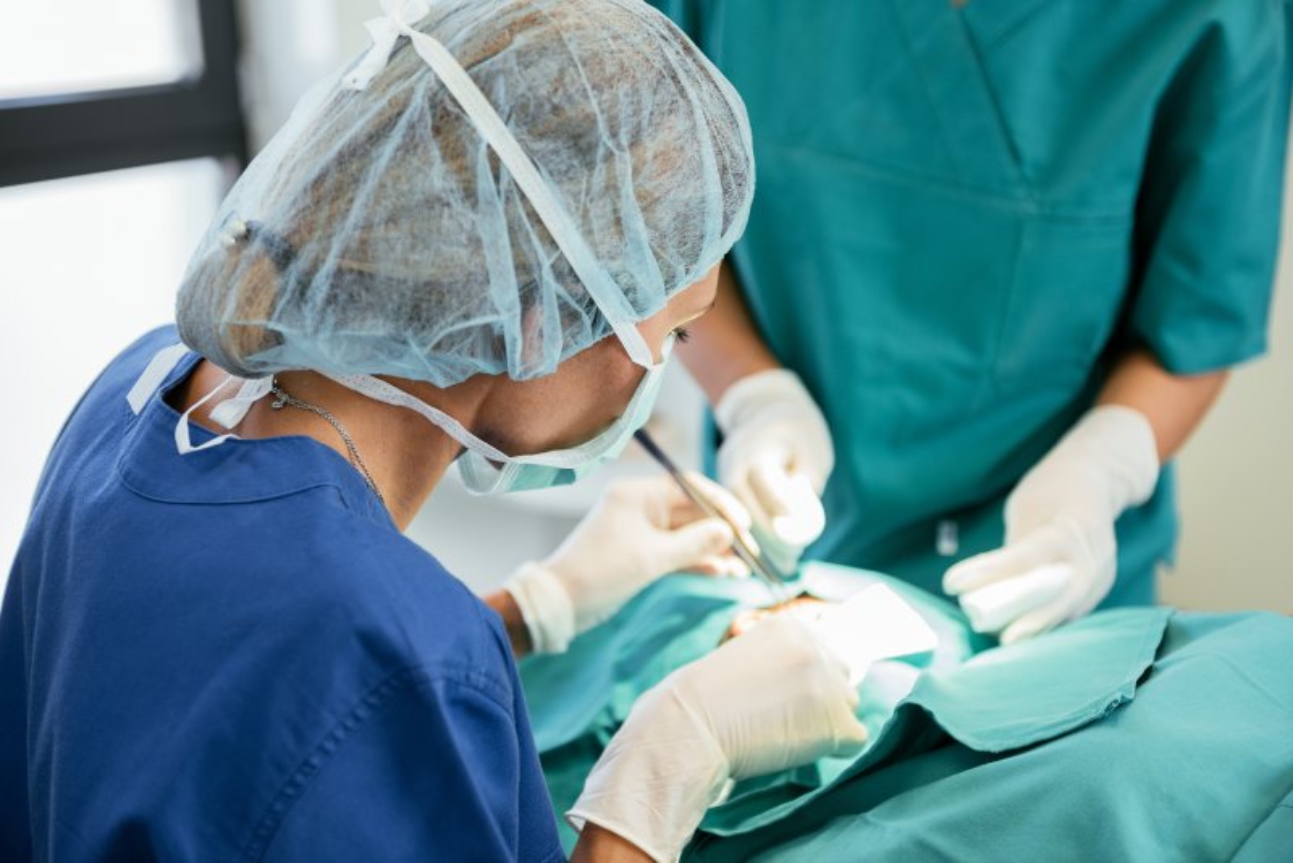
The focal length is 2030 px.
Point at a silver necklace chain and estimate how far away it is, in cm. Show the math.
Pixel: (333, 422)
Endpoints: (273, 380), (385, 498)
Size in pixels = sqrt((385 - 273)^2 + (498 - 380)^2) = 163 px
Actual size ≈ 7.8 cm
Depth = focal length * actual size / size in pixels = 2030 * 7.8 / 163 = 97.1 cm
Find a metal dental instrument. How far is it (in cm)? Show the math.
Pixel: (716, 513)
Endpoints: (637, 430), (789, 597)
Size in pixels = sqrt((789 - 637)^2 + (597 - 430)^2) = 226 px
Actual size ≈ 13.5 cm
Depth = focal length * actual size / size in pixels = 2030 * 13.5 / 226 = 121.3 cm
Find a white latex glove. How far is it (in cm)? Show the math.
Pixel: (623, 555)
Endpoints: (522, 613), (729, 496)
Size in pixels = sqrt((729 - 522)^2 + (613 - 496)^2) = 238 px
Actual size ≈ 14.2 cm
Depth = focal length * actual size / size in pixels = 2030 * 14.2 / 238 = 121.1 cm
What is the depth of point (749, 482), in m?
1.264
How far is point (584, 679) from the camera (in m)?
1.196
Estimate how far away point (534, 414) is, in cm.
100.4
